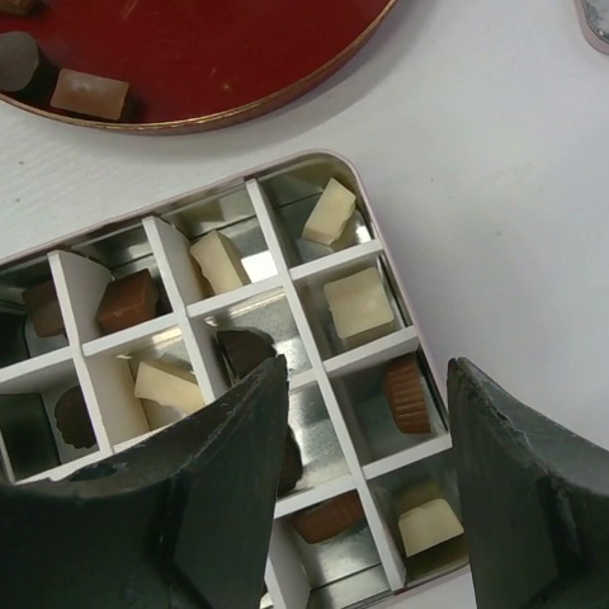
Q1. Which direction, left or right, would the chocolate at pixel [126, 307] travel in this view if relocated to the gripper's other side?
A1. right

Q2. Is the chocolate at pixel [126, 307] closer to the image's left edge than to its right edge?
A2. yes

